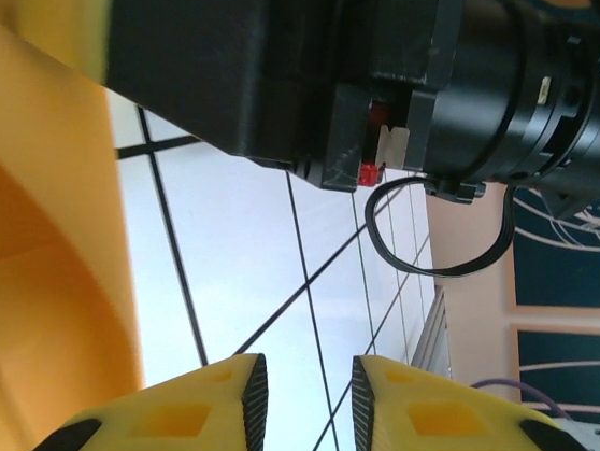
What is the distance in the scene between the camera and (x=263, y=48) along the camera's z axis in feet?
0.315

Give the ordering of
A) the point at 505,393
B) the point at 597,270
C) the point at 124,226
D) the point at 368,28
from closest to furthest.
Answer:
the point at 368,28
the point at 124,226
the point at 597,270
the point at 505,393

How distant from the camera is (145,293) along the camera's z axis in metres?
0.153

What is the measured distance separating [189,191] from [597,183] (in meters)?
0.147

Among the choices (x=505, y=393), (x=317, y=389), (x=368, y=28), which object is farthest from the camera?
(x=505, y=393)

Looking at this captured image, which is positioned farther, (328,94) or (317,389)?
(317,389)

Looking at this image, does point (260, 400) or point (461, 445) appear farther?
point (260, 400)

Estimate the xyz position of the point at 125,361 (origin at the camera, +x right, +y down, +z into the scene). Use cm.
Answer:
(-5.9, 4.6, 14.4)

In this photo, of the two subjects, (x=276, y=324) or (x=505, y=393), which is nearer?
(x=276, y=324)

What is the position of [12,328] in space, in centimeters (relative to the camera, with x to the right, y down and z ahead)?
(-7.6, 2.7, 11.3)

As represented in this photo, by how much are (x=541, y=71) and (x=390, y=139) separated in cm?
5.5

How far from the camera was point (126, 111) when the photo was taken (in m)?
0.148

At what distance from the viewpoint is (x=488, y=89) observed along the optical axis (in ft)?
0.371

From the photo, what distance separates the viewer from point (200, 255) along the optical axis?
7.07 inches

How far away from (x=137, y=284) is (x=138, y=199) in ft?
0.098

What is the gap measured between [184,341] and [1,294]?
0.073 meters

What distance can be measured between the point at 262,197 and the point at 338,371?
0.151 m

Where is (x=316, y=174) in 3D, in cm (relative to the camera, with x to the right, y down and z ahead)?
(0.4, -1.2, 10.0)

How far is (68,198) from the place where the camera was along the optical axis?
0.419ft

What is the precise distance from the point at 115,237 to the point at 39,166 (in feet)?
0.108

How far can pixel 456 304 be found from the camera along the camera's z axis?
0.711 m

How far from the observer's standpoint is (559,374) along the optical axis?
67.7 centimetres

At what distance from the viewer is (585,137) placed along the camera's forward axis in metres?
0.123
